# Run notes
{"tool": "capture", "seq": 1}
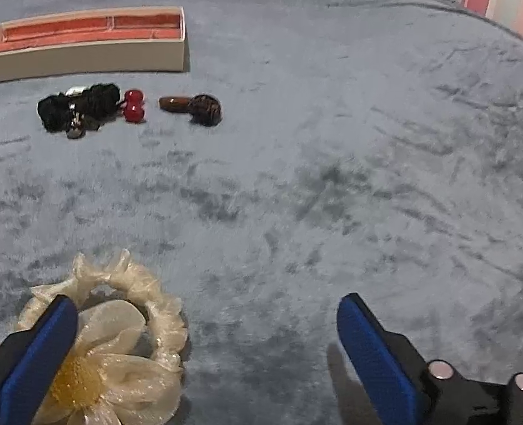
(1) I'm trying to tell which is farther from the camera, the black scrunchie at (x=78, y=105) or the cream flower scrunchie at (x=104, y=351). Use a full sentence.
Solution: When the black scrunchie at (x=78, y=105) and the cream flower scrunchie at (x=104, y=351) are compared by camera distance, the farther is the black scrunchie.
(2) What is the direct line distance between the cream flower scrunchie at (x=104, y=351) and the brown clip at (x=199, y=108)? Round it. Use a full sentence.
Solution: distance from the cream flower scrunchie at (x=104, y=351) to the brown clip at (x=199, y=108) is roughly 0.20 metres
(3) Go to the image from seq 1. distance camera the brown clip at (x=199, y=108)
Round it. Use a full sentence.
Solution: The picture puts the brown clip at (x=199, y=108) at a depth of 0.26 metres.
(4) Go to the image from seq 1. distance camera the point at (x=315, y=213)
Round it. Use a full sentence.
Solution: Seen from the camera, the point at (x=315, y=213) lies at a depth of 0.21 metres.
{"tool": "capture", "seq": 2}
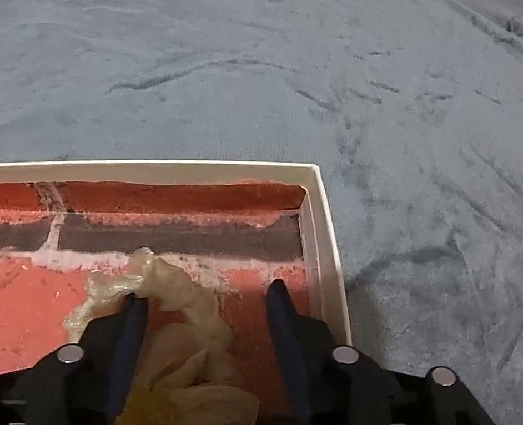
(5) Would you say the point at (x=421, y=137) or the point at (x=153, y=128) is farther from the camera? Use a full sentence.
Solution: Comparing the point at (x=153, y=128) and the point at (x=421, y=137), the more distant object is the point at (x=421, y=137).
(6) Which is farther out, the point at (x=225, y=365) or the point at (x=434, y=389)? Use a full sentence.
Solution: Comparing how far the point at (x=225, y=365) and the point at (x=434, y=389) are from the camera, the farther is the point at (x=225, y=365).
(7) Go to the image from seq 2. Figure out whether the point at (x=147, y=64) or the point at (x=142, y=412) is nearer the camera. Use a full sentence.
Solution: Comparing how far the point at (x=142, y=412) and the point at (x=147, y=64) are from the camera, the nearer is the point at (x=142, y=412).
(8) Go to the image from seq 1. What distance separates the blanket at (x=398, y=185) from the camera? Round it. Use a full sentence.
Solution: The distance from the camera to the blanket at (x=398, y=185) is 0.24 metres.
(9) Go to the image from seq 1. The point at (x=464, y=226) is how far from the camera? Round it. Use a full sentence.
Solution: The camera is separated from the point at (x=464, y=226) by 0.22 metres.
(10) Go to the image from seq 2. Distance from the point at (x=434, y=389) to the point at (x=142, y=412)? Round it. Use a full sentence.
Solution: The Euclidean distance from the point at (x=142, y=412) to the point at (x=434, y=389) measures 0.09 metres.
